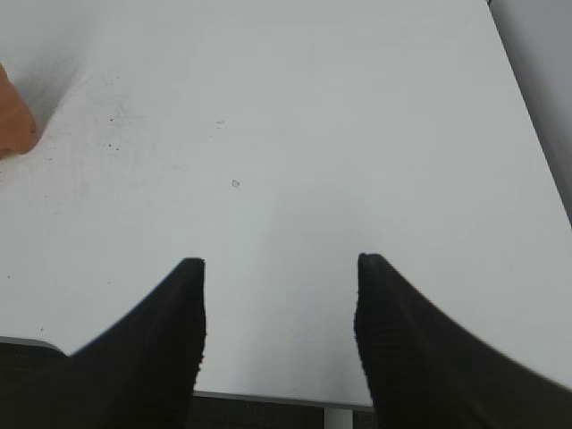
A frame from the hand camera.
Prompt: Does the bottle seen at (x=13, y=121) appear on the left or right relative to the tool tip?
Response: Left.

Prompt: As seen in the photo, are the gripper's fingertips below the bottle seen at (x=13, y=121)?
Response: Yes.

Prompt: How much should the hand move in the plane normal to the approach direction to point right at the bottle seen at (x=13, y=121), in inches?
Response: Left 9.5 inches / down 1.2 inches.

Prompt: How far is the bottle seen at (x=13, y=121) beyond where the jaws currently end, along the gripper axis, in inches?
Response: 12.0 inches.

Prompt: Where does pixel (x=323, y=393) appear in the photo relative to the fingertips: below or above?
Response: Below.

